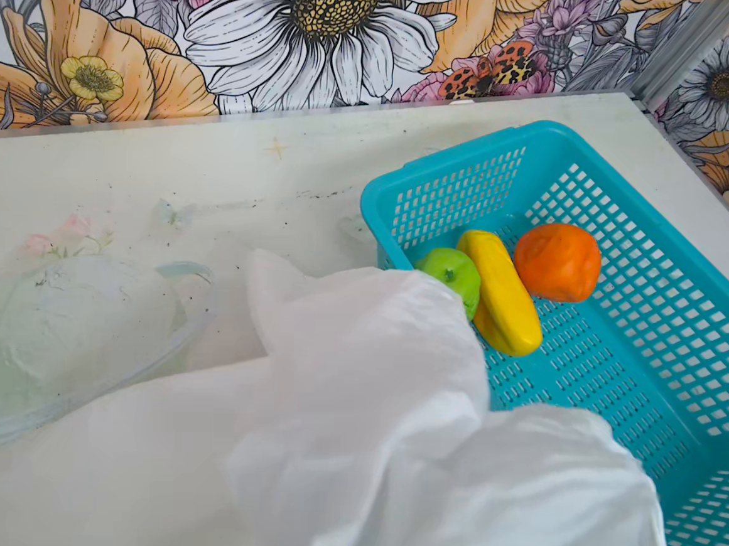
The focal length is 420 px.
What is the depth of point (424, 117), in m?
0.59
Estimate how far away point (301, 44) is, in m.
0.51
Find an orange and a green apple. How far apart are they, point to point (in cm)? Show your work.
Orange: at (557, 255), depth: about 40.2 cm
Green apple: at (449, 265), depth: about 37.4 cm
Offset in the image plane: about 11.3 cm
Depth offset = 40.2 - 37.4 = 2.8 cm
Straight-line distance = sqrt(offset in the image plane^2 + depth offset^2) = sqrt(11.3^2 + 2.8^2) = 11.6 cm
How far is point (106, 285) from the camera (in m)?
0.40
